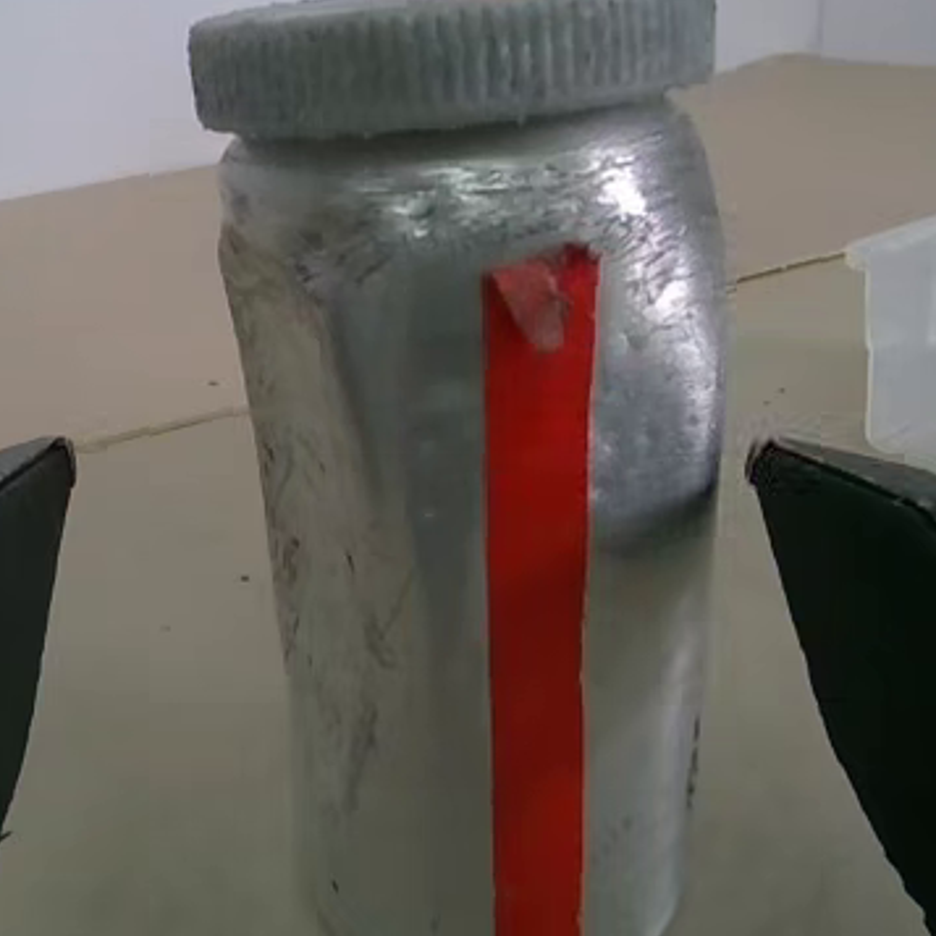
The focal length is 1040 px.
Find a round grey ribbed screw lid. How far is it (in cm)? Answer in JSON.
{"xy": [457, 43], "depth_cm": 8.1}
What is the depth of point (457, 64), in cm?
8.2
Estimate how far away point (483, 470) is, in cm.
8.9
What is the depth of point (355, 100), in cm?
8.5
